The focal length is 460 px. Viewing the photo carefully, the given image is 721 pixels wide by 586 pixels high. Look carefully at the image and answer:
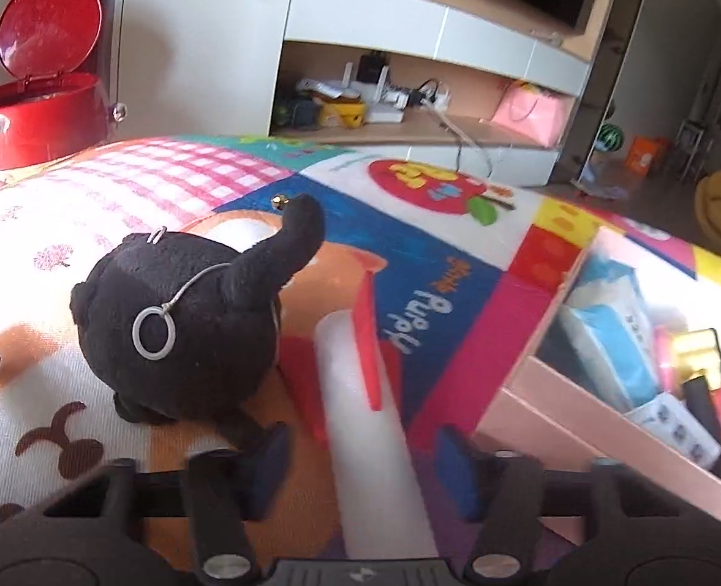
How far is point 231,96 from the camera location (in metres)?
1.084

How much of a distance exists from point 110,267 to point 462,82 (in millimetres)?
2108

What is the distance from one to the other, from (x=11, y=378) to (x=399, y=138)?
1.519 m

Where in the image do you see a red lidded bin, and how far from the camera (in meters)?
(30, 113), 0.448 meters

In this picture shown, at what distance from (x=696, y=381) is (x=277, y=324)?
22.0 centimetres

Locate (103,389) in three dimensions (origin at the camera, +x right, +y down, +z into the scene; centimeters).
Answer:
(-11.6, 4.2, 18.0)

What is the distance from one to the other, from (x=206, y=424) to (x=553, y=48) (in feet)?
7.025

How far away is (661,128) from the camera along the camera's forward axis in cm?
377.5

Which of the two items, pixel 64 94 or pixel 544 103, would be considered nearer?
pixel 64 94

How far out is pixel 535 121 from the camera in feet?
6.737

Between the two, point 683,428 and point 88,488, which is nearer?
point 88,488

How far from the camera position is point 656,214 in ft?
8.340

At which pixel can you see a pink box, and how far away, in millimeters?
(661, 462), 125 millimeters

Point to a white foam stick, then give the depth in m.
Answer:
(367, 432), 0.155 m

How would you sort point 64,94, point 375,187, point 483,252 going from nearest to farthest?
point 483,252, point 375,187, point 64,94

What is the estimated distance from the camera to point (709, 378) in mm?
204

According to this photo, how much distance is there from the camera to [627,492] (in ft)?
0.238

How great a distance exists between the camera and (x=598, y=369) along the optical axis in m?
0.202

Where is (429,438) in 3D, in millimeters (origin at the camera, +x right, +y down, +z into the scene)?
(31, 65, 198)

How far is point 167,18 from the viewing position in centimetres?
85.7
